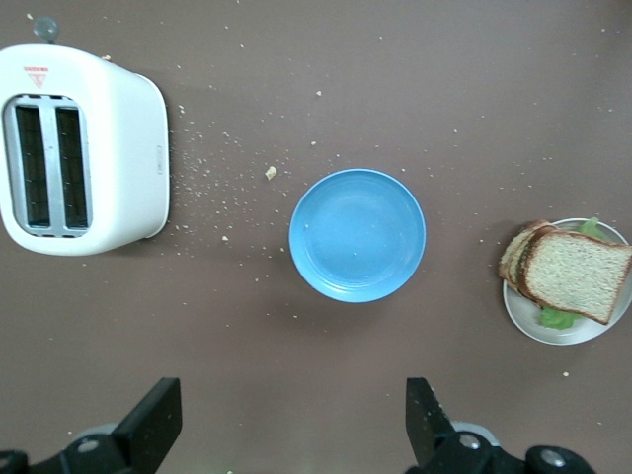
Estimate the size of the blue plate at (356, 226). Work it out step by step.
Physical span ≈ 19.7 cm
Edge pixels: (289, 236), (425, 236)
Span in pixels = 425 - 289 = 136 px
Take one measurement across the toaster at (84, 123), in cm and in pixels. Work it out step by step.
Physical span ≈ 21.3 cm
Edge pixels: (84, 51), (84, 255)
Span in pixels = 255 - 51 = 204 px
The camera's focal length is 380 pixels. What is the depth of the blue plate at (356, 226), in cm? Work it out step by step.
Distance from the camera = focal length × physical span / span in pixels = 380 × 19.7 / 136 = 55.0 cm
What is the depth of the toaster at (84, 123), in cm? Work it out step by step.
Distance from the camera = focal length × physical span / span in pixels = 380 × 21.3 / 204 = 39.7 cm
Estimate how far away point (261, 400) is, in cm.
63.4
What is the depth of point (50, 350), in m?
0.618
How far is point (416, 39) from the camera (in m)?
0.526
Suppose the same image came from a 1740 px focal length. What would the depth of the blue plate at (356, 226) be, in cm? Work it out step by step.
Distance from the camera = focal length × physical span / span in pixels = 1740 × 19.7 / 136 = 252.0 cm
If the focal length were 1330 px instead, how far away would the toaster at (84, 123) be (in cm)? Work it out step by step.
Distance from the camera = focal length × physical span / span in pixels = 1330 × 21.3 / 204 = 138.9 cm
